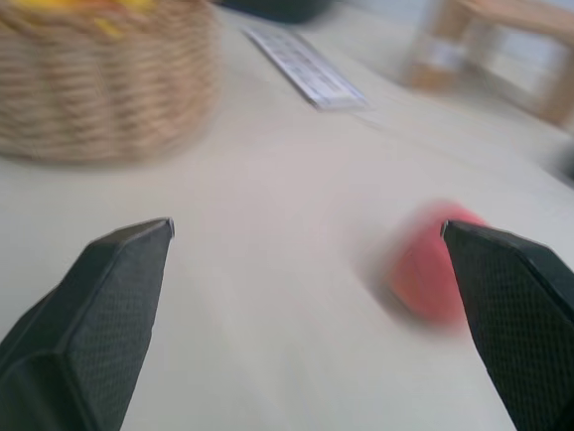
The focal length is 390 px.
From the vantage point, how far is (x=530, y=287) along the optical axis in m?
0.07

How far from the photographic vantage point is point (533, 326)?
0.07 m

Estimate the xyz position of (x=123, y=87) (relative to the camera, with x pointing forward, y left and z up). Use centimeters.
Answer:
(23.7, 10.1, 7.9)

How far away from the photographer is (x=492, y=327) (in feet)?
0.26

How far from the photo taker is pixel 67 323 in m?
0.06

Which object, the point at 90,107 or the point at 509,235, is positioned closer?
the point at 509,235

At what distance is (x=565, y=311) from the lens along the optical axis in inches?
2.42

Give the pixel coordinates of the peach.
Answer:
(434, 272)

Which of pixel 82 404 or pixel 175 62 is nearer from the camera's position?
pixel 82 404

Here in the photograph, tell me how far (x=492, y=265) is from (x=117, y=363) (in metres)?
0.07

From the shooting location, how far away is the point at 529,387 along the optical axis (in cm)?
6.8

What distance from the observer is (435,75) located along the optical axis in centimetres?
47.9

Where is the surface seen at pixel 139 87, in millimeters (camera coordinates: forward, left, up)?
(245, 94, 81)

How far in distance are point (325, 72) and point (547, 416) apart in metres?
0.45

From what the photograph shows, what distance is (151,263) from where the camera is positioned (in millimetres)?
87

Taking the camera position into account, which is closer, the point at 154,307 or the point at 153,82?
the point at 154,307

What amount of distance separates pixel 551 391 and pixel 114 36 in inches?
9.76

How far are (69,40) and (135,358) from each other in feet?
0.66
